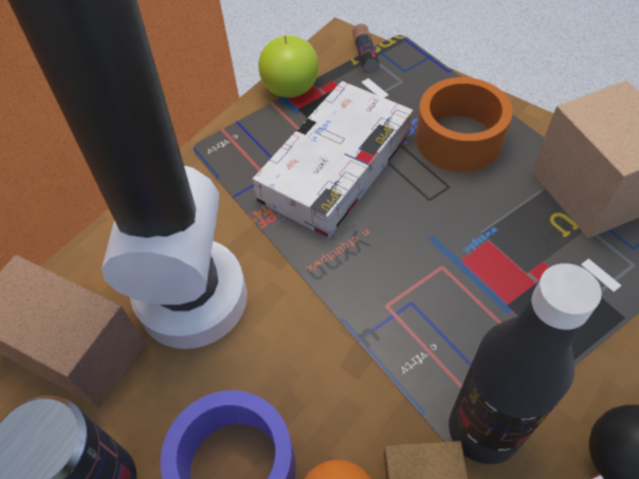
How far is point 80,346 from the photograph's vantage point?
1.568 ft

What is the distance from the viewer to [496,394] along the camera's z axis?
37.8cm

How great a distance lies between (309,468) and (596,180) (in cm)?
36.5

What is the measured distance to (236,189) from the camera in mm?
660

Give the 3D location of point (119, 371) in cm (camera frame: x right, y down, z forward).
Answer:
(-18.0, 11.8, 53.2)

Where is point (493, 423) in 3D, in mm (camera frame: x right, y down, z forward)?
(119, 126, 410)

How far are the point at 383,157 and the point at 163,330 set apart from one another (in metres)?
0.293

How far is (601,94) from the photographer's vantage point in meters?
0.584

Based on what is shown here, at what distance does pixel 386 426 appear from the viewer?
19.90 inches

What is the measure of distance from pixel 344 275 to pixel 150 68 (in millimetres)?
301

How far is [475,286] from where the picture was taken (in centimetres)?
57.8

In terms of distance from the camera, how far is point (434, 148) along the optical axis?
0.650 metres

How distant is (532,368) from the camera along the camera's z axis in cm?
35.2

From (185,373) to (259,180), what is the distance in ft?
0.677

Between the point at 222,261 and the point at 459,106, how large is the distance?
331mm

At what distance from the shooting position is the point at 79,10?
0.291 meters

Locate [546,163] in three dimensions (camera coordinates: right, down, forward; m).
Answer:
(0.232, -0.078, 0.625)

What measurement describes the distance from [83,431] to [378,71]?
54.8 centimetres
